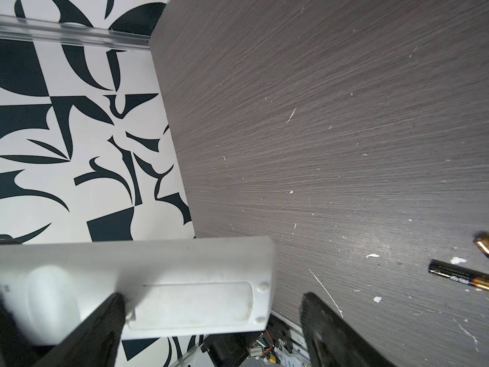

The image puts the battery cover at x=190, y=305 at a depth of 3.7 in.
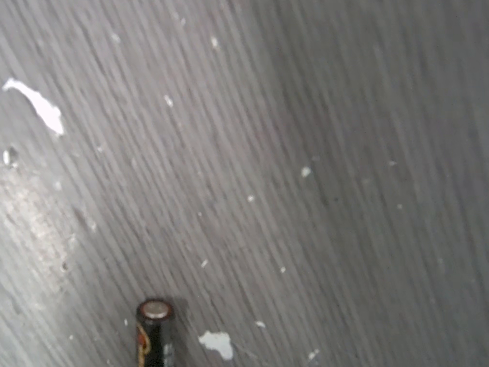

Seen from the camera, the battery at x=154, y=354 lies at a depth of 3.1 in.
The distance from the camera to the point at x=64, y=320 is 3.1 in.
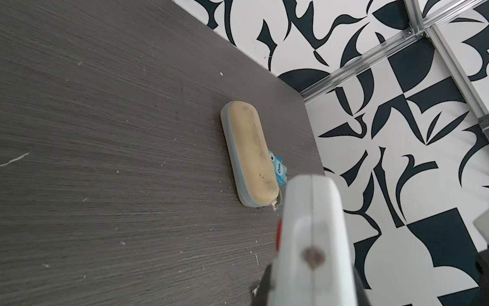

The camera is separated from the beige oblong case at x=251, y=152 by 18.9 in.
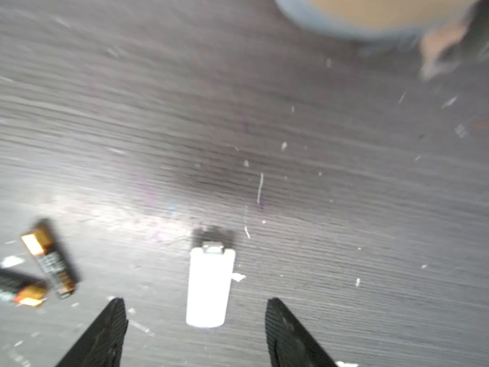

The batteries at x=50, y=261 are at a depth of 4.4 in.
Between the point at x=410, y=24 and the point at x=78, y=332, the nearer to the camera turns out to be the point at x=410, y=24.
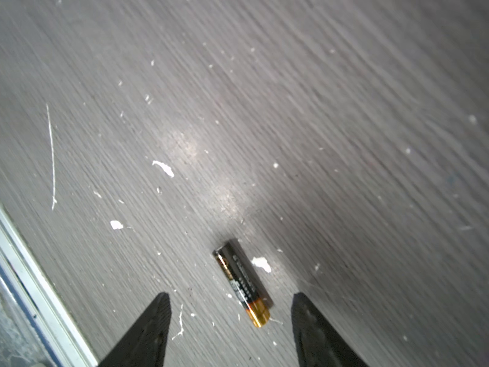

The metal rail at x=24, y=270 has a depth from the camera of 7.6 in.
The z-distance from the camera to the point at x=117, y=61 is 4.6 in.
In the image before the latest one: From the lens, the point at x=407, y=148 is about 5.8 in away.
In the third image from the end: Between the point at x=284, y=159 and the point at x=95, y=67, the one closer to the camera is the point at x=95, y=67.
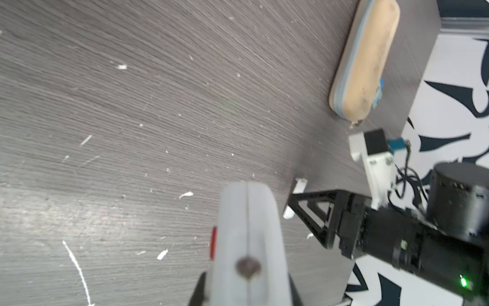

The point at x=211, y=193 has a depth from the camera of 12.8 in.
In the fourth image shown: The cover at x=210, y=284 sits 5.5 in from the camera.
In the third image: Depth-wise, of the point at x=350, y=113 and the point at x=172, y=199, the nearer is the point at x=172, y=199.
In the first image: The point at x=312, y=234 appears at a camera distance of 14.2 in.
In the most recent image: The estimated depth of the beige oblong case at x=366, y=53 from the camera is 15.8 in.
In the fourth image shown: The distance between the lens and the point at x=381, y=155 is 5.7 in.
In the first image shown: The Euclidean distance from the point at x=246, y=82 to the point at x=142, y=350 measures 31.0 in.
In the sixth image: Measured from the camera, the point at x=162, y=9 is 8.7 in away.
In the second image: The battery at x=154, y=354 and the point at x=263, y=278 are 1.4 in apart.
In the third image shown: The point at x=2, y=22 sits 12.5 in from the camera.
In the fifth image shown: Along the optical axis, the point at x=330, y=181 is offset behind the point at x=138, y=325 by 1.0 in.
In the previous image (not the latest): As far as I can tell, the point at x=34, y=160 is 6.2 in from the camera.
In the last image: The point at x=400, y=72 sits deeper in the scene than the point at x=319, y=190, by 4.2 in.
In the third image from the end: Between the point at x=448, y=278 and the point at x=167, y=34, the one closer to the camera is the point at x=167, y=34.
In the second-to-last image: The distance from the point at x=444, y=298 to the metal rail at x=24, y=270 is 12.8 in.
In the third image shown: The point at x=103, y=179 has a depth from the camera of 13.2 in.
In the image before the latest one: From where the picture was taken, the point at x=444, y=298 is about 3.5 in away.
